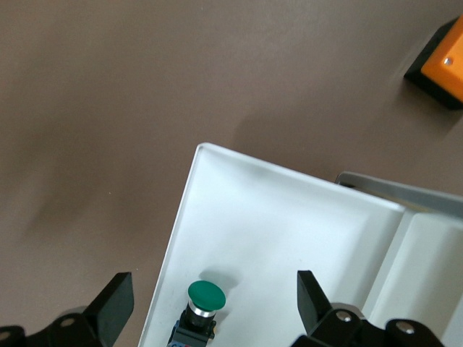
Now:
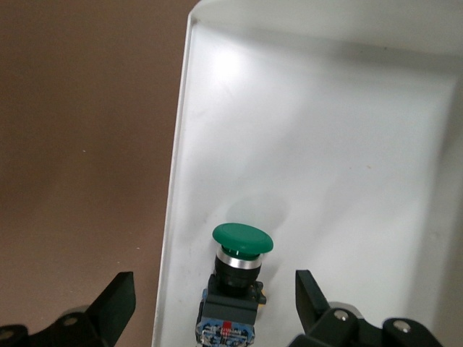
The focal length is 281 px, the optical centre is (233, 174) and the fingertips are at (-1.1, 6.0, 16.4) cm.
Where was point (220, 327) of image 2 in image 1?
out of view
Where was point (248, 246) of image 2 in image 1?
[208, 303]
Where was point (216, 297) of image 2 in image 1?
[183, 329]
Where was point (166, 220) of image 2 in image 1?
[161, 269]
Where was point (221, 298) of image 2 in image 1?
[186, 330]
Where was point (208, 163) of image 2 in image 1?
[195, 238]
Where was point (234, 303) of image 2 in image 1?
[193, 335]
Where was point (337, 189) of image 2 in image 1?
[276, 271]
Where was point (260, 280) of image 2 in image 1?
[215, 320]
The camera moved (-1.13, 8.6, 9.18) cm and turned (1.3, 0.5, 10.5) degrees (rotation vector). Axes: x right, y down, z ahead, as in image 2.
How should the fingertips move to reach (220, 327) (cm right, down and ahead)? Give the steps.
Match in image 1: out of view, so can't triangulate
Depth ≈ 17.1 cm
Right of the camera = (x - centre x) * depth / focal length = (220 - 233) * 17.1 / 281 = -0.8 cm
Down from the camera = (y - centre y) * depth / focal length = (327 - 174) * 17.1 / 281 = 9.3 cm
Offset = (right, down, depth) - fingertips = (-0.8, 9.3, 17.1) - (-1.1, 6.0, 16.4) = (0.3, 3.3, 0.7) cm
Between the fingers? no
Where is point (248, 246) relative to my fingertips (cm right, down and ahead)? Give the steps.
Match in image 1: (208, 303)
Lens distortion: small
With the camera's turn undone = (208, 303) rotated by (-1.3, -0.5, -10.5) degrees = (230, 313)
Shift in y = 313 - 246 = 67 px
Pixels from centre = 313 - 174 = 139 px
Depth = (focal length * move down - pixels from centre * move ahead) / shift = (281 * 8.6 - 139 * 9.18) / 67 = (2416.6 - 1276.02) / 67 = 1140.58 / 67 = 17.0 cm
Right of the camera = (x - centre x) * depth / focal length = (248 - 233) * 17.0 / 281 = 0.9 cm
Down from the camera = (y - centre y) * depth / focal length = (246 - 174) * 17.0 / 281 = 4.4 cm
Offset = (right, down, depth) - fingertips = (0.9, 4.4, 17.0) - (-1.1, 6.0, 16.4) = (2.0, -1.6, 0.6) cm
Between the fingers? maybe
